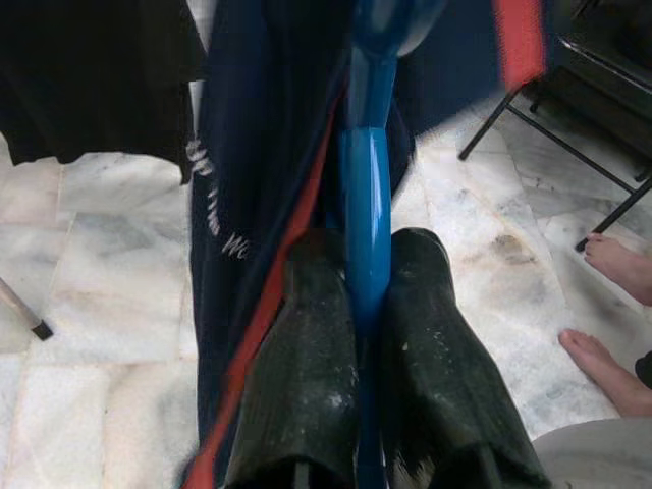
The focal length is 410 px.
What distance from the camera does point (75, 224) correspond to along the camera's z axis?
874mm

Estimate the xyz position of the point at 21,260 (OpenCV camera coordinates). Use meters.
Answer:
(-0.616, 0.021, 0.818)

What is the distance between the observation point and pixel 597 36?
855 millimetres

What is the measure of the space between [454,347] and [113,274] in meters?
0.89

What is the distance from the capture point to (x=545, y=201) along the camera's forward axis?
113.4cm

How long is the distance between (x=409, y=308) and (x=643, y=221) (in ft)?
4.67

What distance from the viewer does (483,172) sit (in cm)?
115.3

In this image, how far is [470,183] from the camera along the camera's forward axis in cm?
112.6

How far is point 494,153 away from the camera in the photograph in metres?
1.20

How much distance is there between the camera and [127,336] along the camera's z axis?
0.77 metres

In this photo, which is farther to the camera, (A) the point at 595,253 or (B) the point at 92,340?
(A) the point at 595,253

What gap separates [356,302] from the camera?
7.7cm

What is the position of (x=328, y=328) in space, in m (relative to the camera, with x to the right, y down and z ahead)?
(0.000, 0.012, 0.063)

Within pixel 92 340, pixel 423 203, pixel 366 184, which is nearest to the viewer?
pixel 366 184

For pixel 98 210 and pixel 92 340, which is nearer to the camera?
pixel 92 340

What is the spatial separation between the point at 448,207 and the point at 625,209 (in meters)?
0.42

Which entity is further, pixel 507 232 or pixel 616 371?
pixel 507 232

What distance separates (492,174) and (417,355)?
3.972 feet

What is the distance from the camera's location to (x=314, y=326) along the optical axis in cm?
6.3

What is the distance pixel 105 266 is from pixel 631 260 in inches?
43.93

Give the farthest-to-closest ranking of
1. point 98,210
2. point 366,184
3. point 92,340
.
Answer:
point 98,210 > point 92,340 > point 366,184

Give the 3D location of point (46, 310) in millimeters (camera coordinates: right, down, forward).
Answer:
(-533, 115, 771)

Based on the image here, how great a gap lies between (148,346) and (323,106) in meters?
0.78
